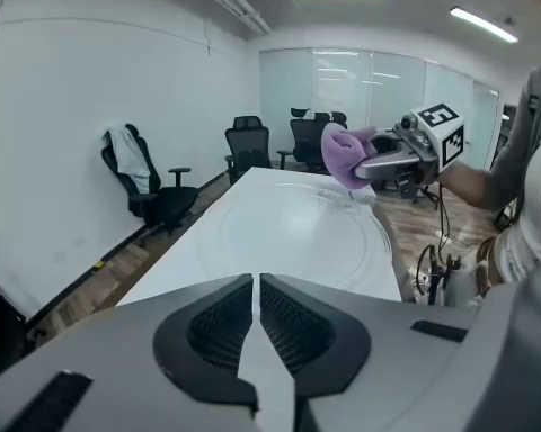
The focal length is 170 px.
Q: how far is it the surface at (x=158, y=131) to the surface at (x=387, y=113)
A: 367.4 centimeters
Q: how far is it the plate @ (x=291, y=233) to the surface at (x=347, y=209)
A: 12.3 centimeters
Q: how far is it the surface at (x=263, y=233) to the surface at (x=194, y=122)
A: 223.3 centimeters
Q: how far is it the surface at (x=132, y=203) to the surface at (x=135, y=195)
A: 18.0 centimeters
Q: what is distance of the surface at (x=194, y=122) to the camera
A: 183.9 centimeters
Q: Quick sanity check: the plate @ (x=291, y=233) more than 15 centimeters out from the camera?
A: yes
